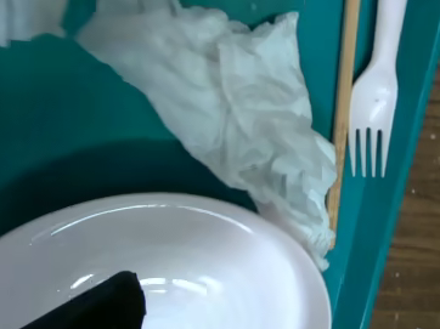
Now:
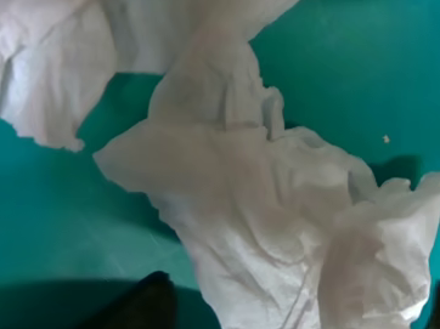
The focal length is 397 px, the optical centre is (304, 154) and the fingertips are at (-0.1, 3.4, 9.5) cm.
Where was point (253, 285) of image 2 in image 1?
[194, 109]
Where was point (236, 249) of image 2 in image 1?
[176, 86]
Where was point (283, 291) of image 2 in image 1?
[212, 108]
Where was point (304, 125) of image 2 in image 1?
[195, 4]
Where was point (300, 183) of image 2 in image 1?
[202, 38]
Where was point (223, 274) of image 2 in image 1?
[173, 106]
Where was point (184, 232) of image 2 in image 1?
[140, 84]
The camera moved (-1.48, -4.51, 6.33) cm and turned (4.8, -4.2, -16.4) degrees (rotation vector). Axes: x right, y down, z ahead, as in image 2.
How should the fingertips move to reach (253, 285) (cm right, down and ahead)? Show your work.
In image 1: (194, 109)
Lens distortion: small
Corrected for the turn = (194, 109) rotated by (-4.8, 4.2, 16.4) degrees = (237, 118)
Disparity in y = 118 - 285 = -167 px
Pixels from centre = 118 - 154 = -36 px
Depth = (focal length * move down - pixels from centre * move ahead) / disparity = (397 * (-4.51) - (-36) * 6.33) / (-167) = (-1790.47 - (-227.88)) / (-167) = -1562.59 / (-167) = 9.4 cm
Right of the camera = (x - centre x) * depth / focal length = (253 - 304) * 9.4 / 397 = -1.2 cm
Down from the camera = (y - centre y) * depth / focal length = (285 - 154) * 9.4 / 397 = 3.1 cm
From the fingertips = (right, down, depth) - fingertips = (-1.2, 3.1, 9.4) - (-0.1, 3.4, 9.5) = (-1.1, -0.3, -0.1) cm
Between the fingers? yes
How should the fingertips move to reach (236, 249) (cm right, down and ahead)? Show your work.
In image 1: (176, 86)
Lens distortion: small
Corrected for the turn = (176, 86) rotated by (-4.8, 4.2, 16.4) degrees = (227, 92)
Disparity in y = 92 - 249 = -157 px
Pixels from centre = 92 - 154 = -62 px
Depth = (focal length * move down - pixels from centre * move ahead) / disparity = (397 * (-4.51) - (-62) * 6.33) / (-157) = (-1790.47 - (-392.46)) / (-157) = -1398.01 / (-157) = 8.9 cm
Right of the camera = (x - centre x) * depth / focal length = (236 - 304) * 8.9 / 397 = -1.5 cm
Down from the camera = (y - centre y) * depth / focal length = (249 - 154) * 8.9 / 397 = 2.1 cm
From the fingertips = (right, down, depth) - fingertips = (-1.5, 2.1, 8.9) - (-0.1, 3.4, 9.5) = (-1.4, -1.3, -0.6) cm
Between the fingers? maybe
